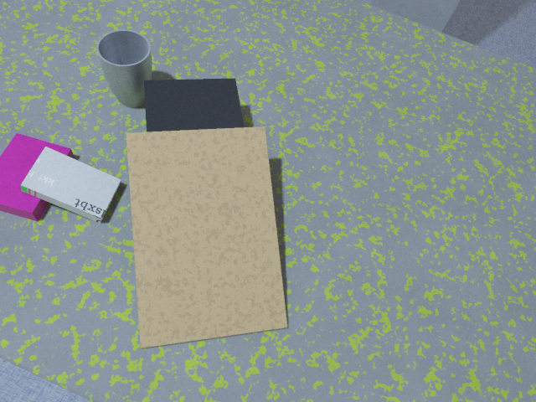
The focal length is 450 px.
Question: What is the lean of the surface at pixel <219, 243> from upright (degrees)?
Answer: 70°.

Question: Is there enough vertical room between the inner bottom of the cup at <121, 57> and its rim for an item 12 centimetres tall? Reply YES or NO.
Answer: NO.

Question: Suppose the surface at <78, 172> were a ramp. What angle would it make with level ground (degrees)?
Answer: 17°.

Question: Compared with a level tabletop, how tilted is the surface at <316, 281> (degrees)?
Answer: 0°.

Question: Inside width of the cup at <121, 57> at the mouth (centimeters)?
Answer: 5 centimetres.

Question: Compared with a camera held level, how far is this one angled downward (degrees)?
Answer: 59°.

